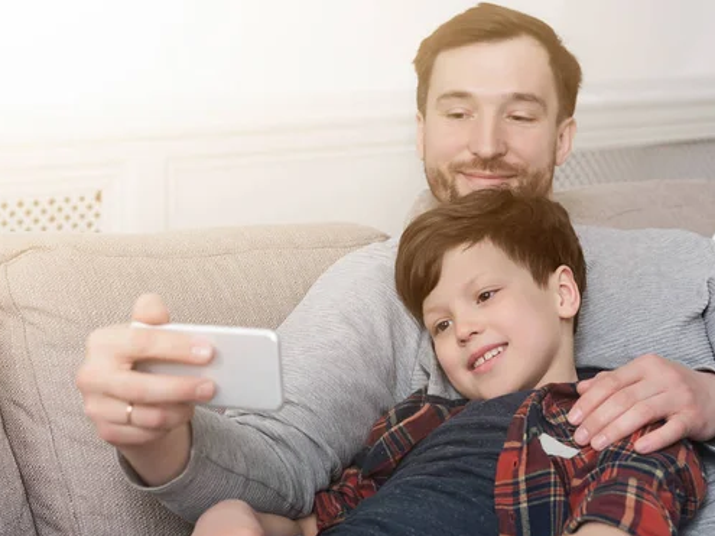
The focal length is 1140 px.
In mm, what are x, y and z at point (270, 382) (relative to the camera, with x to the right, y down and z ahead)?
(-79, 104, 1038)

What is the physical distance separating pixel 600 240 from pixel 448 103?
0.40m

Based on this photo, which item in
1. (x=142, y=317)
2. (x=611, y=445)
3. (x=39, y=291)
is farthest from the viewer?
(x=39, y=291)

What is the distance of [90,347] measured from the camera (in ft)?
3.53

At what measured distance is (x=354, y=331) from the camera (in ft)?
4.89

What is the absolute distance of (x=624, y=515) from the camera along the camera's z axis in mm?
1134

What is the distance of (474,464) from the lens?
4.26 feet

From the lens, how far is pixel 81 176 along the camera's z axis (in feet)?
6.72

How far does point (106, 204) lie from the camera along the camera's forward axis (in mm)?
2103

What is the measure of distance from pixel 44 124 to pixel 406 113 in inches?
30.5

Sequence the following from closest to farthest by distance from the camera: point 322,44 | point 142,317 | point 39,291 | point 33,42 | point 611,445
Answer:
point 142,317 → point 611,445 → point 39,291 → point 33,42 → point 322,44

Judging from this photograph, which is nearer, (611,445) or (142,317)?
(142,317)

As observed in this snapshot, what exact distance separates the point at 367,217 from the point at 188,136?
0.47 metres

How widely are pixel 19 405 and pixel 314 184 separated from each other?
1004mm

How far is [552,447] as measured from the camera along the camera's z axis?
1282 millimetres

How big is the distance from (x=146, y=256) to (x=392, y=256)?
0.35 meters

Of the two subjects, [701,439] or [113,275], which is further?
[113,275]

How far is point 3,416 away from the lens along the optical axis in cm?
148

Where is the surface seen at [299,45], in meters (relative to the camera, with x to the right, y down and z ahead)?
(-0.11, -0.44, 2.27)

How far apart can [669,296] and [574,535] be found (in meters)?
0.49

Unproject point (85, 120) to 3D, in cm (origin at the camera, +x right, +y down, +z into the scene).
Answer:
(-48, -26, 201)

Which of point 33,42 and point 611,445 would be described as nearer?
point 611,445

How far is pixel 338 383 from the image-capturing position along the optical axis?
1432 mm
